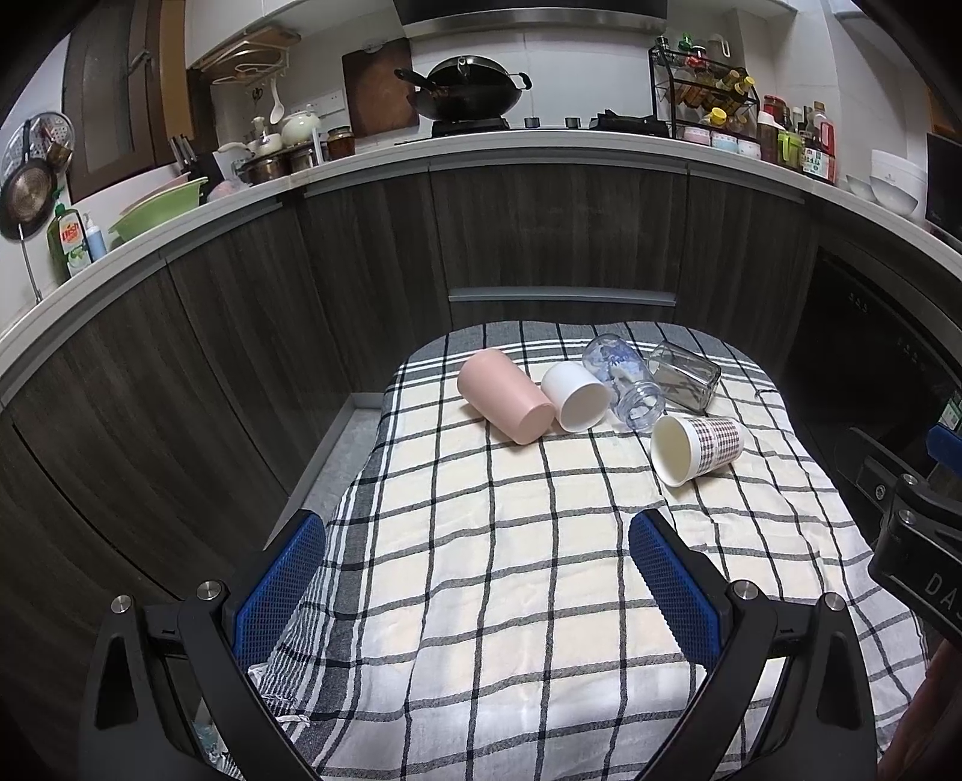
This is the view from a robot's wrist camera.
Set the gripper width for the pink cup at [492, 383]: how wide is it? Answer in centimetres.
6.6 cm
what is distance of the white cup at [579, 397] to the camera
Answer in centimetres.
39.3 cm
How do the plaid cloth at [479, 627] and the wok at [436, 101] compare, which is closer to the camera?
the plaid cloth
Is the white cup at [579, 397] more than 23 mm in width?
yes
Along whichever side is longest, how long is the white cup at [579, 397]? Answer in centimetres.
8.5 cm
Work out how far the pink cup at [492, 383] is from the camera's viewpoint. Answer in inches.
16.2 in
